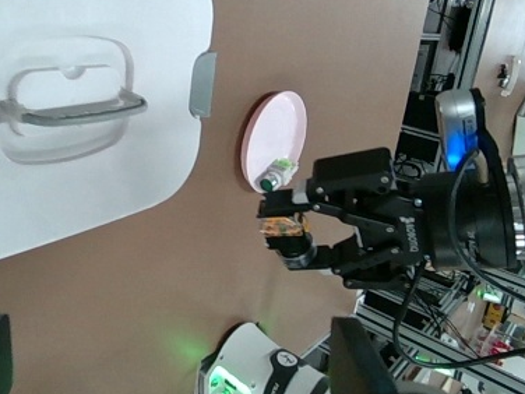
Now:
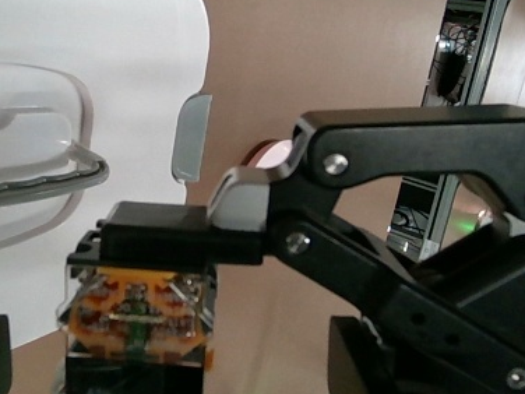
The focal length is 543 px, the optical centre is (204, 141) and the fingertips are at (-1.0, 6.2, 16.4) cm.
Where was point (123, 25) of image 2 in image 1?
[151, 6]
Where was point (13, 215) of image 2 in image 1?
[86, 136]
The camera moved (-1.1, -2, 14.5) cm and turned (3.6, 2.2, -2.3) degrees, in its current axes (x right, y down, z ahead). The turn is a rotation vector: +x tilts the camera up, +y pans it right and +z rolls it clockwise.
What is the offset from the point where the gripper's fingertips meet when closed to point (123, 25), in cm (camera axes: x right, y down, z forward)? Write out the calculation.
Match in image 1: (151, 6)
Lens distortion: small, but there's too little parallax to triangulate reliably
Depth ≈ 30.9 cm
Right of the camera = (x - centre x) × depth / focal length = (123 - 204) × 30.9 / 543 = -4.6 cm
Down from the camera = (y - centre y) × depth / focal length = (25 - 141) × 30.9 / 543 = -6.6 cm
From the fingertips = (right, down, depth) - fingertips = (-4.6, -6.6, 30.9) - (-1.0, 6.2, 16.4) = (-3.6, -12.8, 14.5) cm
Between the fingers? no
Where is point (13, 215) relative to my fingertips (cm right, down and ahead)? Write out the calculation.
Match in image 1: (86, 136)
Lens distortion: small
With the camera's turn undone = (86, 136) rotated by (-3.6, -2.2, 2.3) degrees = (63, 165)
Parallax in x = 63 - 13 = 50 px
Pixels from centre = 63 - 204 = -141 px
Depth = (focal length × move right - pixels from centre × move ahead) / parallax = (543 × (-1.1) - (-141) × 14.5) / 50 = (-597.3 - (-2044.5)) / 50 = 1447.2 / 50 = 28.9 cm
Right of the camera = (x - centre x) × depth / focal length = (13 - 204) × 28.9 / 543 = -10.2 cm
Down from the camera = (y - centre y) × depth / focal length = (215 - 141) × 28.9 / 543 = 3.9 cm
From the fingertips = (right, down, depth) - fingertips = (-10.2, 3.9, 28.9) - (-1.0, 6.2, 16.4) = (-9.2, -2.3, 12.5) cm
Between the fingers? no
